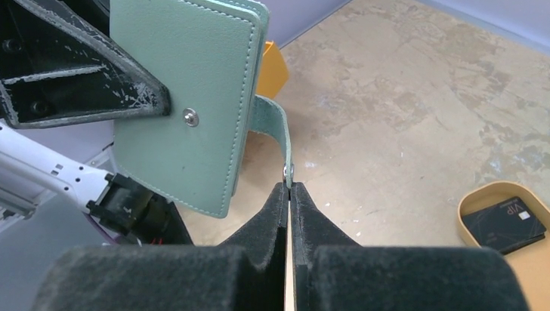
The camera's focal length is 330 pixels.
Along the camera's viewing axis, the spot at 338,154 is 58.5 cm out.
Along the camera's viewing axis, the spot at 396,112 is 59.1 cm out.
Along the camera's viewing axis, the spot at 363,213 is 51.0 cm out.
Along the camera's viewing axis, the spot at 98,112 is 16.2 cm out.
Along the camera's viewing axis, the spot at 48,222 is 73.2 cm out.
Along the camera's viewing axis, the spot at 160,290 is 3.2 cm out.
